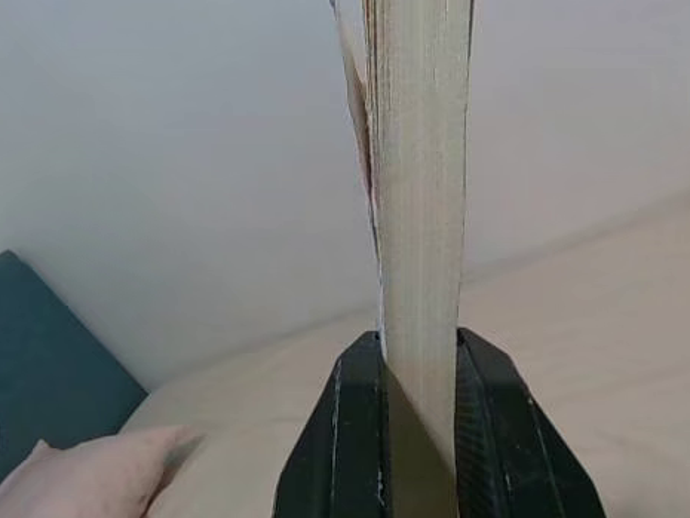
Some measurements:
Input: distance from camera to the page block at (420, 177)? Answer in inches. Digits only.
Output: 3.5
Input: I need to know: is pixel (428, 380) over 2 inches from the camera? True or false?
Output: True
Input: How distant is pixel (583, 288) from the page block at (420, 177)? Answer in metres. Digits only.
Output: 0.784
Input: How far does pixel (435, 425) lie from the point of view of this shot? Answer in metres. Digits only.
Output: 0.090
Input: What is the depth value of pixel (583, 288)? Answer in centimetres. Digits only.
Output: 80.6
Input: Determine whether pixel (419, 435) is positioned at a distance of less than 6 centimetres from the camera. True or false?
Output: False
